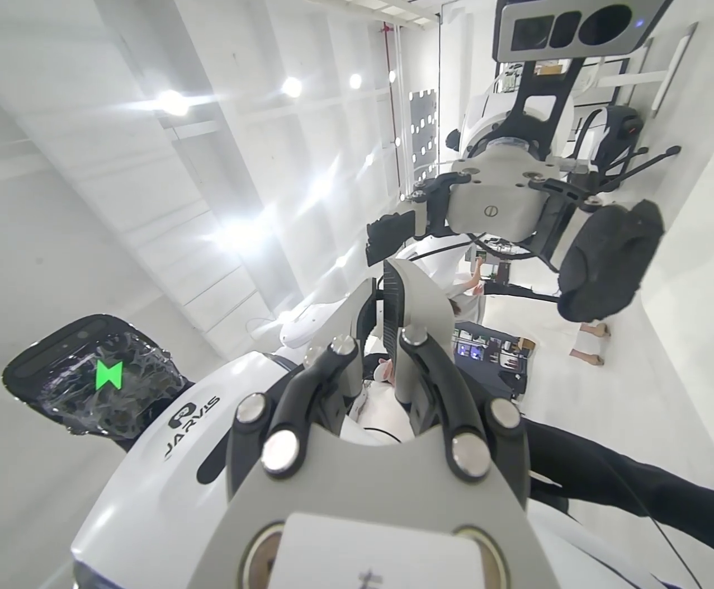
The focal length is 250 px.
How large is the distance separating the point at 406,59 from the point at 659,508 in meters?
6.786

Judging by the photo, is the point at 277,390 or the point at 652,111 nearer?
the point at 277,390

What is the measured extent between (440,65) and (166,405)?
6428 millimetres

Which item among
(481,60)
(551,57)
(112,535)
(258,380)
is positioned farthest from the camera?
(481,60)

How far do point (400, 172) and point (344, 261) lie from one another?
2427 millimetres

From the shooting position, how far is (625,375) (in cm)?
156.2

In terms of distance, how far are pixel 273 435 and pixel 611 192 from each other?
10.741 ft

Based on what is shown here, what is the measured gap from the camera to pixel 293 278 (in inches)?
162.94

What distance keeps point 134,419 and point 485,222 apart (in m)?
0.591

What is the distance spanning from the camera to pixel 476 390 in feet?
0.249

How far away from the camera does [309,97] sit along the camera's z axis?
361.2 cm

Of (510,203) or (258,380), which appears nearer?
(510,203)

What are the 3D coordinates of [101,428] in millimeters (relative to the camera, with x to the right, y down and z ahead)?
(-394, 204, 442)

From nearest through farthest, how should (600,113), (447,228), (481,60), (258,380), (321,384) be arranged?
1. (321,384)
2. (447,228)
3. (258,380)
4. (600,113)
5. (481,60)

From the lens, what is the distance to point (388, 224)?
0.156 m

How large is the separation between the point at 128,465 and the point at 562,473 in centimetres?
91.2

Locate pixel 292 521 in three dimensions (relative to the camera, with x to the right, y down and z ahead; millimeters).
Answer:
(-12, 43, 53)

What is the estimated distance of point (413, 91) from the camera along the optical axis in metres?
4.866

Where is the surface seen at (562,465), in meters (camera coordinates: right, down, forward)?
(0.549, 0.451, 0.651)

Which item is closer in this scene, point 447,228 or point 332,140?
point 447,228

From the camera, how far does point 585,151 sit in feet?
6.430

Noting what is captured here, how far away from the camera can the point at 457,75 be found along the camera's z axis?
14.124ft

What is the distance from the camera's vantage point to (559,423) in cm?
247.1
